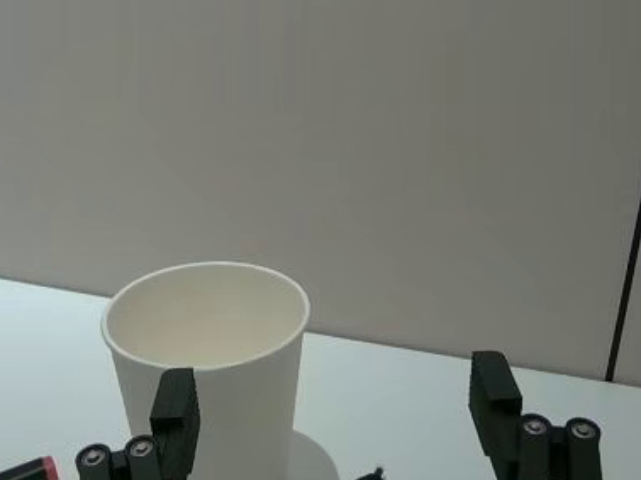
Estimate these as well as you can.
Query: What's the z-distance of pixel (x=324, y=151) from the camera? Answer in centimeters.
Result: 42.3 centimeters
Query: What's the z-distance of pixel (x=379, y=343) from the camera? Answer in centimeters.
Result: 47.1 centimeters
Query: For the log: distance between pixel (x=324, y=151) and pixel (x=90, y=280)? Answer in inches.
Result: 8.6 inches
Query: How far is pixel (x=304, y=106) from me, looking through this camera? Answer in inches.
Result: 16.3 inches
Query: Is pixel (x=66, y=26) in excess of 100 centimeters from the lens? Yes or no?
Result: No
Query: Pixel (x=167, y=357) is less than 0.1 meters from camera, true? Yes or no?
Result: No
